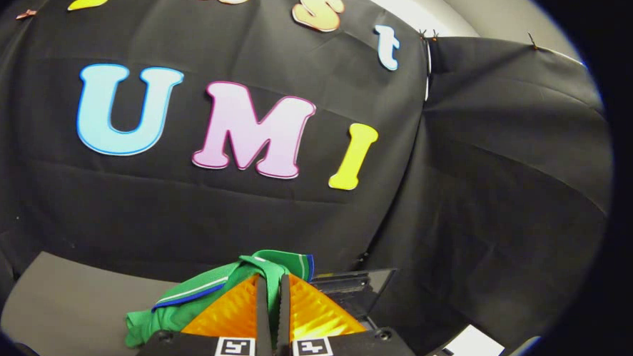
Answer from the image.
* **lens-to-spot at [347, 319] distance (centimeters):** 8.7
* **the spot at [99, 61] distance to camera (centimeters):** 36.0
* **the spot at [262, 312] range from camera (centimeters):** 9.0
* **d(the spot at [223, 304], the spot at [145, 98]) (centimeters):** 68.2
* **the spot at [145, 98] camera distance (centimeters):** 49.6
